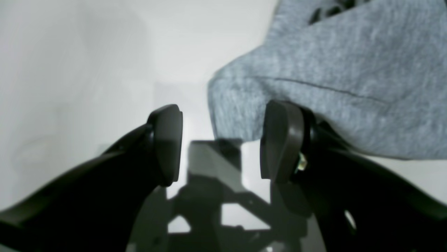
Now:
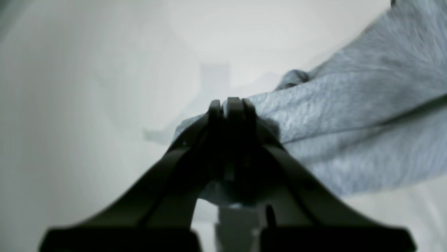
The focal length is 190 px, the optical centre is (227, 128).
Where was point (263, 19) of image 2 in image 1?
out of view
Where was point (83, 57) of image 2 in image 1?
out of view
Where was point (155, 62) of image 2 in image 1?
out of view
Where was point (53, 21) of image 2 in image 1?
out of view
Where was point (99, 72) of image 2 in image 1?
out of view
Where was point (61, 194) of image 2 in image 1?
out of view
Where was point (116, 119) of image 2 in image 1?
out of view
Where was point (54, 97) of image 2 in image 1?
out of view
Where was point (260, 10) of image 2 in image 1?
out of view
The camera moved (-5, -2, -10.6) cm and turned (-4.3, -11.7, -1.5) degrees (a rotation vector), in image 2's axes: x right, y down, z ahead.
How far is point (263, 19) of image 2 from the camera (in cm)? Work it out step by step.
In image 1: out of view, so can't triangulate
Depth ≈ 22.9 cm
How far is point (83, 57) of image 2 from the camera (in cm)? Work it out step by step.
In image 1: out of view, so can't triangulate
Depth ≈ 27.5 cm
